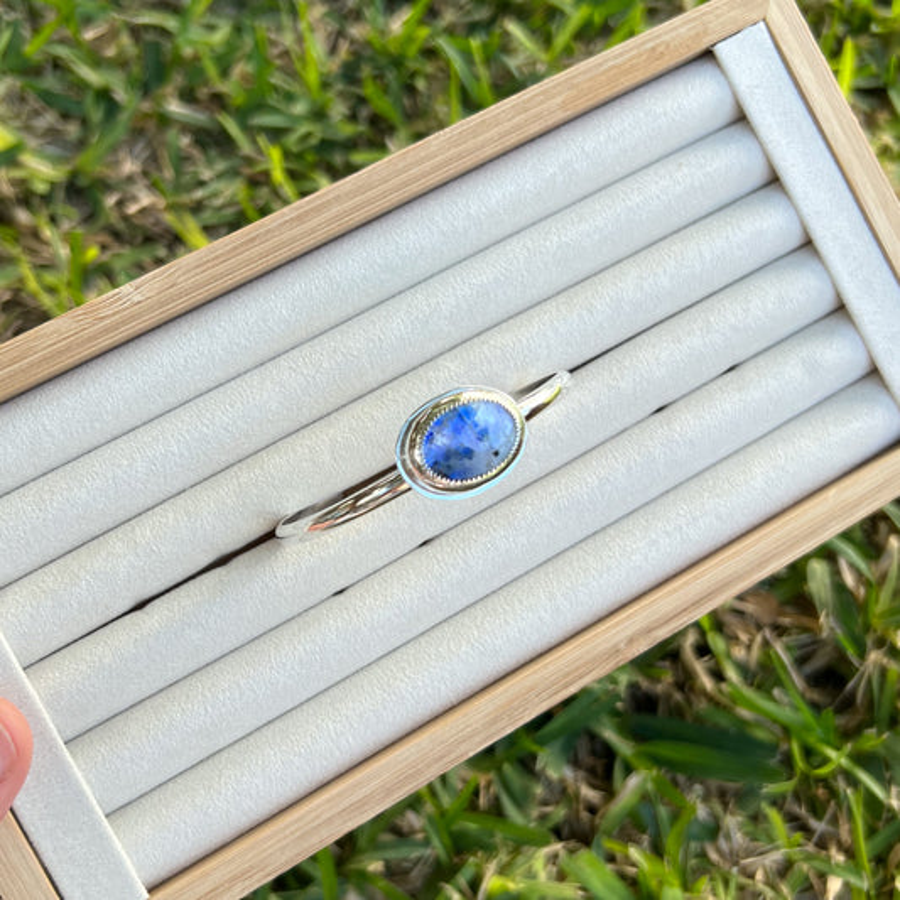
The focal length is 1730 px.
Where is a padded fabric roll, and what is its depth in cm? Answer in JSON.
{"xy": [379, 426], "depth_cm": 32.5}
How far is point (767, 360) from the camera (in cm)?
33.8
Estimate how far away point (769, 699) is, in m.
0.370
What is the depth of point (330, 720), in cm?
32.0
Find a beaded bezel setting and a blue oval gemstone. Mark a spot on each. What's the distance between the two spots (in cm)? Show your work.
Beaded bezel setting: at (443, 421), depth: about 30.5 cm
Blue oval gemstone: at (470, 439), depth: about 30.4 cm
Gap across the image: about 0.6 cm
Depth gap = 30.5 - 30.4 = 0.1 cm
Distance = sqrt(gap across the image^2 + depth gap^2) = sqrt(0.6^2 + 0.1^2) = 0.6 cm
